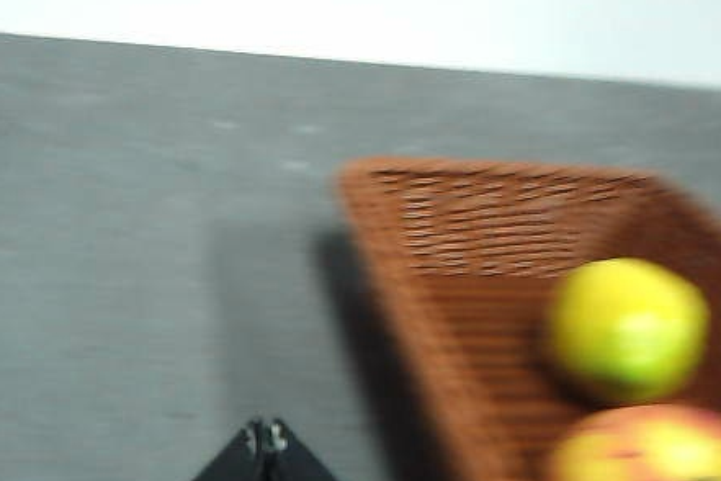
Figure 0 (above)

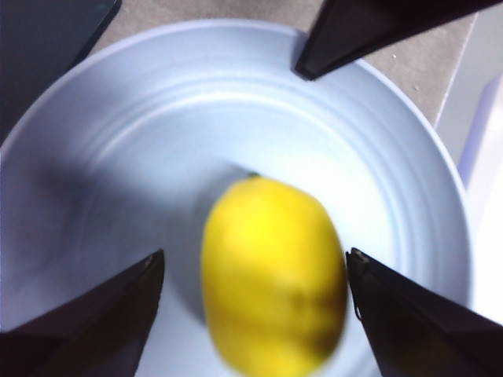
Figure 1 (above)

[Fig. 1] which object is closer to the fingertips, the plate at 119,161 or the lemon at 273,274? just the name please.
the lemon

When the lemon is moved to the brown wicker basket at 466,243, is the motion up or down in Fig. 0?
up

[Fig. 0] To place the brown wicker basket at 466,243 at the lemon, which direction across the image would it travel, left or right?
right

